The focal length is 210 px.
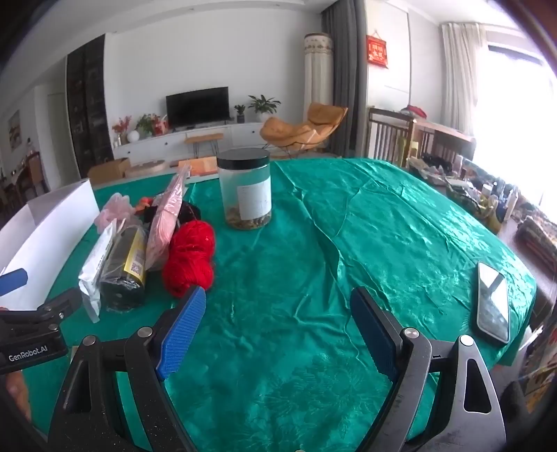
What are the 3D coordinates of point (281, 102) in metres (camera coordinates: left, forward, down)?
(-0.080, 2.579, -1.760)

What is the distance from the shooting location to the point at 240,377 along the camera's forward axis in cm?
15.6

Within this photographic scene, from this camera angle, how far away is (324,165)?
24.84 inches

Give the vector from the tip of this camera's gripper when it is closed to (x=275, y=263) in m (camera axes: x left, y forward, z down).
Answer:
(0.001, 0.153, 0.007)

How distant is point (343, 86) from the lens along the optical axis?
2.105m

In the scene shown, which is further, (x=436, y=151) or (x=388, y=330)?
(x=436, y=151)

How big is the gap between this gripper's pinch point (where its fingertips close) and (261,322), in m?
0.099

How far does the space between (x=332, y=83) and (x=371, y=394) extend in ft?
9.891

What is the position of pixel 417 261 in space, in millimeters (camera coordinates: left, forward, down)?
(-216, 271, 48)

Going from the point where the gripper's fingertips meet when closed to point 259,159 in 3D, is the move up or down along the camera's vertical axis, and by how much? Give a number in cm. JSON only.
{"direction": "up", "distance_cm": 13.8}

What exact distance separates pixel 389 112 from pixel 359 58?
0.771m

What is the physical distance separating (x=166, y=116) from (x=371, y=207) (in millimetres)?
2975

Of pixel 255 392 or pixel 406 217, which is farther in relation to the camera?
pixel 406 217

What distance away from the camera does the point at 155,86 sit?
209.3 centimetres

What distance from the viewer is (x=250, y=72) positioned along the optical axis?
229.6cm

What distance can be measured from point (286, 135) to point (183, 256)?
1.946 m

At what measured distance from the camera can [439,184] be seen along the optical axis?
0.724 meters

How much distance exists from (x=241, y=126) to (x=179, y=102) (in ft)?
3.075

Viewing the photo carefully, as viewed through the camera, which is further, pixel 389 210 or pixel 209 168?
pixel 209 168

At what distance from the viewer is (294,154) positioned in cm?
228.5

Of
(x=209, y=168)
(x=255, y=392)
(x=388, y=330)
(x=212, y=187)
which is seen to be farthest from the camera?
(x=209, y=168)

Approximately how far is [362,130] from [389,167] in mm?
1950

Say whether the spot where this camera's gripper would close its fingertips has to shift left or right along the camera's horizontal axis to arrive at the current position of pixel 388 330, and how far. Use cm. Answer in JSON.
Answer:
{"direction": "right", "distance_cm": 4.4}

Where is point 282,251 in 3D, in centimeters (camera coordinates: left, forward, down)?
(-1.1, 30.2, 3.1)

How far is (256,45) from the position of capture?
2.089 m

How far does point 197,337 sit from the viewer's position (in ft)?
0.620

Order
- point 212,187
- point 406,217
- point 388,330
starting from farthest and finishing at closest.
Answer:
point 212,187 > point 406,217 > point 388,330
